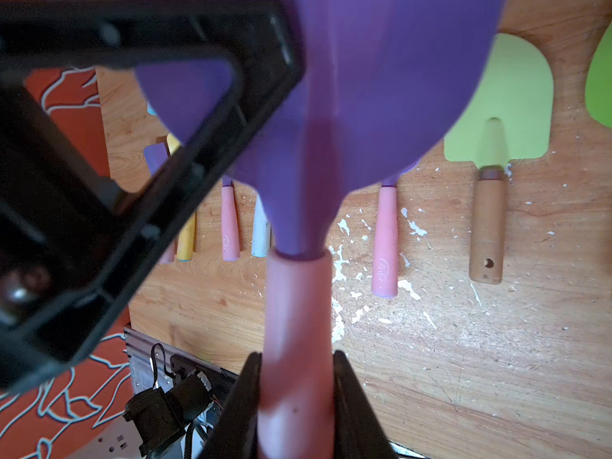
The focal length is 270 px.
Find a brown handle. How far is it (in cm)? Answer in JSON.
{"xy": [488, 227], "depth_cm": 22.2}
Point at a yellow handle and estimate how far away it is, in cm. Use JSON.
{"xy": [186, 254], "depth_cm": 45.7}
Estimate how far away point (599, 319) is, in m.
0.21
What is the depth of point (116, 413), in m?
0.68
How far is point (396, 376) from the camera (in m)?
0.31
